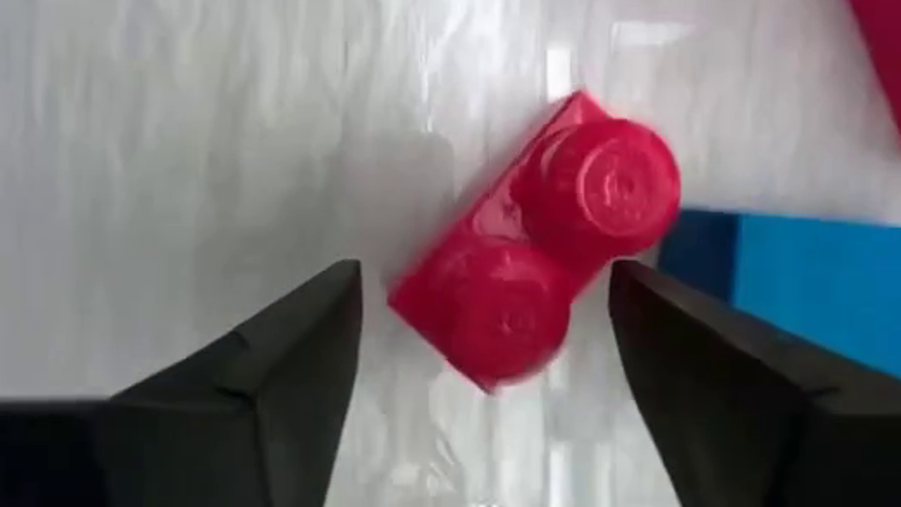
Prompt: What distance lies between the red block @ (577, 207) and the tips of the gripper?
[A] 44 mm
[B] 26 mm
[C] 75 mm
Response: B

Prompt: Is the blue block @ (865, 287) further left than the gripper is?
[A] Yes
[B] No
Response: B

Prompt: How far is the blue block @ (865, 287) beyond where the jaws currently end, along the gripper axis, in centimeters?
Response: 0.6 cm

